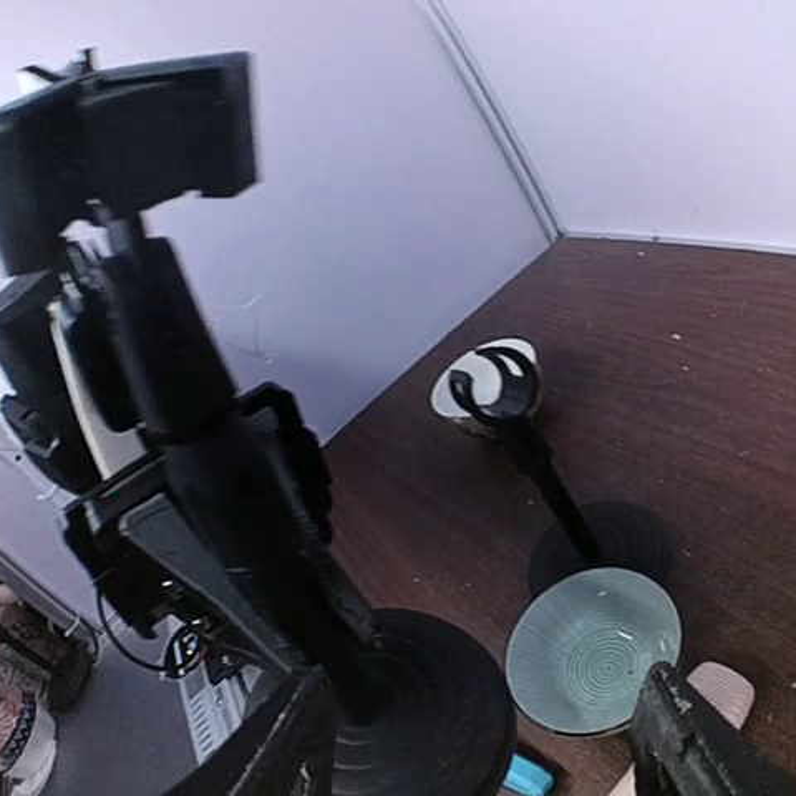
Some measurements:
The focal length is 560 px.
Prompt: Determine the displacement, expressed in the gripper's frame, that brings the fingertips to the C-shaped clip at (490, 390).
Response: right by 0.007 m, down by 0.034 m, forward by 0.218 m

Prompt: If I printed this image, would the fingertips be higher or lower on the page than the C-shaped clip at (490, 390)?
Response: lower

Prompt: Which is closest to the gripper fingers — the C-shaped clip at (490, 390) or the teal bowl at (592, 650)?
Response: the C-shaped clip

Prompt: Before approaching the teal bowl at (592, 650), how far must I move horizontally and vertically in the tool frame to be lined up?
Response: right by 0.077 m, down by 0.204 m

